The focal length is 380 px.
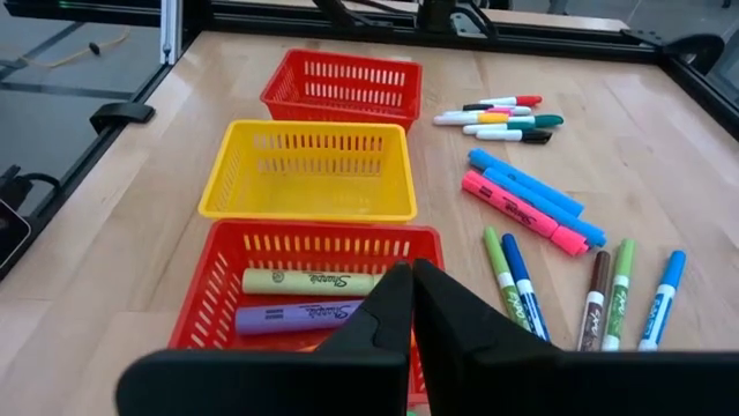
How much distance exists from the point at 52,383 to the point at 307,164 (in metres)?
0.24

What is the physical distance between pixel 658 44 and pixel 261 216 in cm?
67.5

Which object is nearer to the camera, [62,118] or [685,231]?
[685,231]

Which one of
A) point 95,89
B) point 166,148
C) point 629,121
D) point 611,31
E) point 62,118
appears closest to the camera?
point 166,148

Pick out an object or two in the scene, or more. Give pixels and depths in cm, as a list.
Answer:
- yellow marker (307, 281): 26.6 cm
- red tray (219, 294): 24.1 cm

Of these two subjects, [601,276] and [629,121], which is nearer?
[601,276]

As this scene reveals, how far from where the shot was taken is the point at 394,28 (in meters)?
0.57

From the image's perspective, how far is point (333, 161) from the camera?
13.91 inches

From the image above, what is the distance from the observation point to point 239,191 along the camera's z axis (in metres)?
0.33

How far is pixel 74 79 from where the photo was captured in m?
1.95

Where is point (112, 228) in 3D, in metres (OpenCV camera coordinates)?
(-0.216, 0.015, 0.308)

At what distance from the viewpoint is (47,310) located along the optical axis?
25.6 centimetres

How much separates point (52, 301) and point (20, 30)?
301.0cm

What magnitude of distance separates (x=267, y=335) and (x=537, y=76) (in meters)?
0.51

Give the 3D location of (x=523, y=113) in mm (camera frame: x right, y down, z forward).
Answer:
(184, -117, 454)

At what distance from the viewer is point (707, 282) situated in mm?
309

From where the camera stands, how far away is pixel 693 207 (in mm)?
370

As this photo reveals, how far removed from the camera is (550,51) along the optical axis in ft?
1.91
